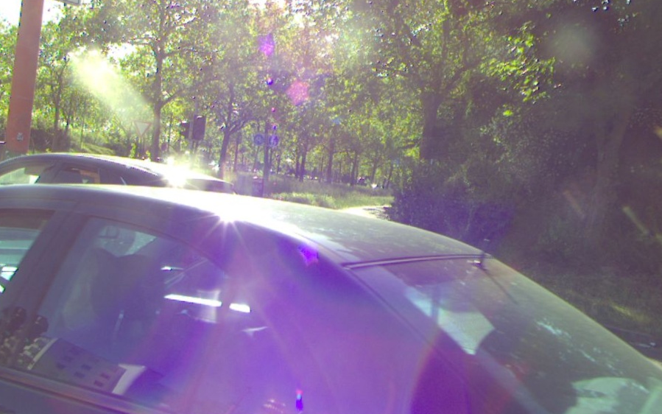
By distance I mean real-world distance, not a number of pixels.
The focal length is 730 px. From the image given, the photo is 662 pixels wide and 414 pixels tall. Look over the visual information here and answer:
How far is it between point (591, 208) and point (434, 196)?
392 cm

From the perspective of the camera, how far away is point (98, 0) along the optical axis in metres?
32.8

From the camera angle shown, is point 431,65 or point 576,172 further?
point 431,65

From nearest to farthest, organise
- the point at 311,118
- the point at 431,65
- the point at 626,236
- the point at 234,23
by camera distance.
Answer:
the point at 626,236 < the point at 431,65 < the point at 311,118 < the point at 234,23

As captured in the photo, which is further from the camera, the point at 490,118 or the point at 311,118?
the point at 311,118

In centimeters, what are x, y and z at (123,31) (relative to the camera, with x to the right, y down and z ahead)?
(-961, -781, 3273)

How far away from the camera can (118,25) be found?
3256 centimetres

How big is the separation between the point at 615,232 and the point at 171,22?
89.4ft

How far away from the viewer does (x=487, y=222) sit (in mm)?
15850

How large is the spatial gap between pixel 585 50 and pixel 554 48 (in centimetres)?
52

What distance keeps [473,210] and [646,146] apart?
4.79 metres

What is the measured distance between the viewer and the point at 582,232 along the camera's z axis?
14428mm

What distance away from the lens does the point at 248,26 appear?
35465mm

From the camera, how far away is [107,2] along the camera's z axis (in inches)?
1314

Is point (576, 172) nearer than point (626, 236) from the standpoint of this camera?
No

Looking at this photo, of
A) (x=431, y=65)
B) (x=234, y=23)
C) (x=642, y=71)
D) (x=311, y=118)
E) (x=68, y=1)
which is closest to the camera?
(x=642, y=71)

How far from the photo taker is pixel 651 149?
57.0 feet

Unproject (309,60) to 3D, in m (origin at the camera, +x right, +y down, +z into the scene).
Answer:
(-0.91, -5.73, 29.42)

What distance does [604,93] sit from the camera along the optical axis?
13748mm

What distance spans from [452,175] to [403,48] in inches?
621

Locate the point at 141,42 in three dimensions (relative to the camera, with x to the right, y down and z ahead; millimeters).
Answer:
(-10211, -8549, 38213)

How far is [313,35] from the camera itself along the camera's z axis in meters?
29.5

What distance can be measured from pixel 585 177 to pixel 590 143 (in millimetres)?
1278
